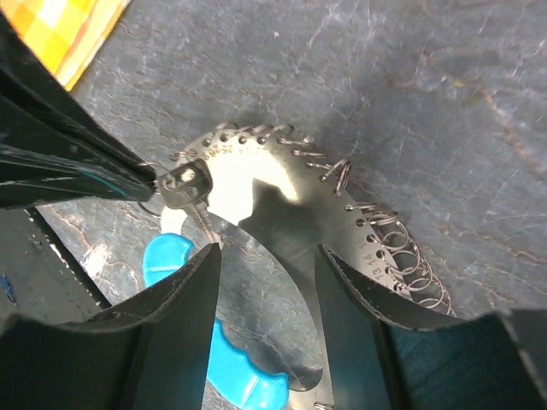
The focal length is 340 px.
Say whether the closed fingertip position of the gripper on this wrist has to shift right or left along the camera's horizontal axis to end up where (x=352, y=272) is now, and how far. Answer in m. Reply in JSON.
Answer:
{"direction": "right", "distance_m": 0.028}

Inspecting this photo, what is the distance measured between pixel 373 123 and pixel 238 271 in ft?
0.388

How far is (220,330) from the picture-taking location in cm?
18.2

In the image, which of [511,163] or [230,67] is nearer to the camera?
[511,163]

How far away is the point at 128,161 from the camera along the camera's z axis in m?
0.148

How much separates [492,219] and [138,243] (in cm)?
21.7

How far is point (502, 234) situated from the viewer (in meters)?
0.162

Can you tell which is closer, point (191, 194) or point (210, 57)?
point (191, 194)

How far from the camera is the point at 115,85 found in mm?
246

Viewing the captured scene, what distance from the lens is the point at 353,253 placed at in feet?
0.555

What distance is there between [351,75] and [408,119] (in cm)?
4.1

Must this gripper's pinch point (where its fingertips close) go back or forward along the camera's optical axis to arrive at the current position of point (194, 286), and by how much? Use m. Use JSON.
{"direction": "back", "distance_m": 0.049}

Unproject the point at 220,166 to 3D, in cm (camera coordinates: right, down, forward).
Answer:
(-2.6, -2.0, 17.1)

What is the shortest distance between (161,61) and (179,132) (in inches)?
2.13

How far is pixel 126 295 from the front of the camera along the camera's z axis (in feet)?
0.782

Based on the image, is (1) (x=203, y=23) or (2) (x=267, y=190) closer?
(2) (x=267, y=190)

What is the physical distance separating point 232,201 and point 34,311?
0.212 meters

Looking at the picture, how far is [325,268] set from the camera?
0.410 ft

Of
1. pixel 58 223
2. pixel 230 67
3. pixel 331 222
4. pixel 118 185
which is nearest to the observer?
pixel 118 185

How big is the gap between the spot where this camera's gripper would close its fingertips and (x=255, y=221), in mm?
33

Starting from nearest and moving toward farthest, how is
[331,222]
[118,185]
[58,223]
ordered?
[118,185], [331,222], [58,223]

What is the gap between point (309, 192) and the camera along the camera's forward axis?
17.1 cm

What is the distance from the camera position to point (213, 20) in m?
0.219

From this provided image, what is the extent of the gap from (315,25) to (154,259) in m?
0.162

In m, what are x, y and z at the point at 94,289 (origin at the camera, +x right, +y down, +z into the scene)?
(-0.133, 0.062, 0.249)

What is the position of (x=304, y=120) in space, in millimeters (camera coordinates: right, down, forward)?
(19, -50, 197)

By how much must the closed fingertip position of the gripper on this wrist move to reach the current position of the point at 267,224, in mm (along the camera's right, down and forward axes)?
(0, -11, 30)
